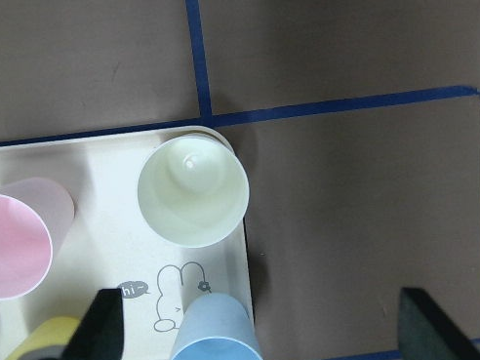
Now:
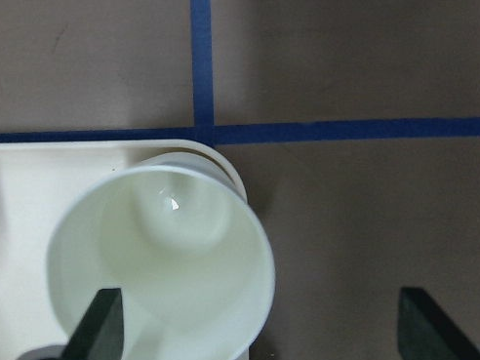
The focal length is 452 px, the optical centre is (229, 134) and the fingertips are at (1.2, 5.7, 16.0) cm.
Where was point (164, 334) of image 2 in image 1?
[195, 229]
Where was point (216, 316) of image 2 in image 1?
[223, 219]
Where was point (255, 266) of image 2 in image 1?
[240, 193]
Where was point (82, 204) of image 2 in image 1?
[145, 167]
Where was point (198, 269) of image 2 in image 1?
[211, 201]
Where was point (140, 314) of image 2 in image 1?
[183, 223]
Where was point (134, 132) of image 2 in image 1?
[165, 123]
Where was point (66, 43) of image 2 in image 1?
[120, 74]
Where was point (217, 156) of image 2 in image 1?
[216, 133]
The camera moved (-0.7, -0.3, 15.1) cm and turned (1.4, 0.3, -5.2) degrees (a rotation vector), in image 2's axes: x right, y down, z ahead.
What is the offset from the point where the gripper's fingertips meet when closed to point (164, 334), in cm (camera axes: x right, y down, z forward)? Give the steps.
Same point in image 1: (195, 229)
Lens distortion: small
With the camera's turn undone = (195, 229) rotated by (-1.4, -0.3, 5.2) degrees = (183, 237)
Shift in y = 237 - 334 = -97 px
Pixels from centre = 237 - 134 = 103 px
Depth = (focal length × move down - pixels from centre × move ahead) / shift = (452 × (-0.3) - 103 × 15.1) / (-97) = (-135.6 - 1555.3) / (-97) = -1690.9 / (-97) = 17.4 cm
Right of the camera = (x - centre x) × depth / focal length = (164 - 229) × 17.4 / 452 = -2.5 cm
Down from the camera = (y - centre y) × depth / focal length = (334 - 134) × 17.4 / 452 = 7.7 cm
From the fingertips = (right, down, depth) - fingertips = (-2.5, 7.7, 17.4) - (1.2, 5.7, 16.0) = (-3.7, 2.0, 1.4) cm
Between the fingers? no
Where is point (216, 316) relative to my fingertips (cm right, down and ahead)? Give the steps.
Same point in image 1: (223, 219)
Lens distortion: small
With the camera's turn undone = (223, 219) rotated by (-1.4, -0.3, 5.2) degrees = (212, 229)
Shift in y = 229 - 316 = -87 px
Pixels from centre = 229 - 134 = 95 px
Depth = (focal length × move down - pixels from centre × move ahead) / shift = (452 × (-0.3) - 95 × 15.1) / (-87) = (-135.6 - 1434.5) / (-87) = -1570.1 / (-87) = 18.0 cm
Right of the camera = (x - centre x) × depth / focal length = (216 - 229) × 18.0 / 452 = -0.5 cm
Down from the camera = (y - centre y) × depth / focal length = (316 - 134) × 18.0 / 452 = 7.2 cm
From the fingertips = (right, down, depth) - fingertips = (-0.5, 7.2, 18.0) - (1.2, 5.7, 16.0) = (-1.7, 1.5, 2.0) cm
Between the fingers? no
